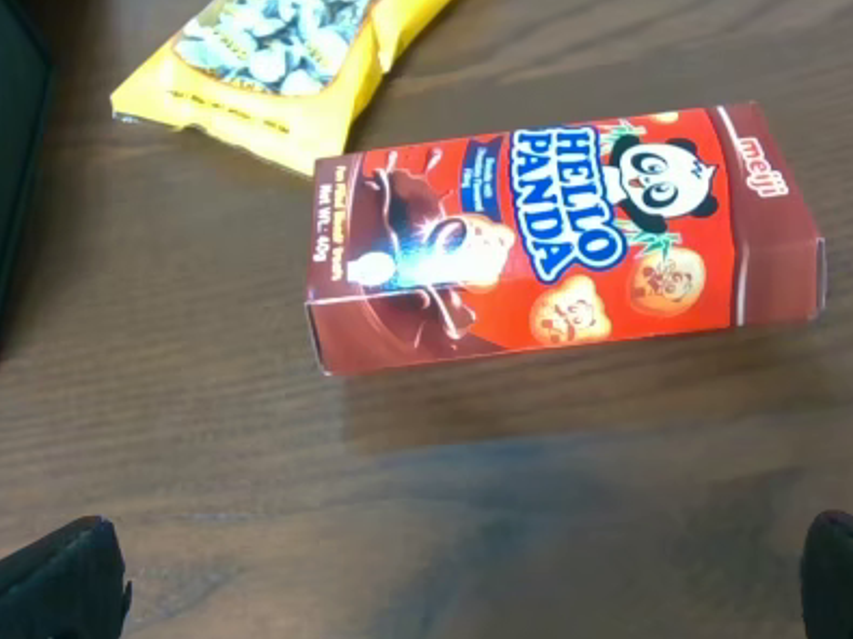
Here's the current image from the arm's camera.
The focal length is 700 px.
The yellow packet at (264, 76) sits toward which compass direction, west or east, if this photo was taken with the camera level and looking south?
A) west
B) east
B
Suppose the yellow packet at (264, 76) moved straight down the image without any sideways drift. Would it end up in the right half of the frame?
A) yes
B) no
B
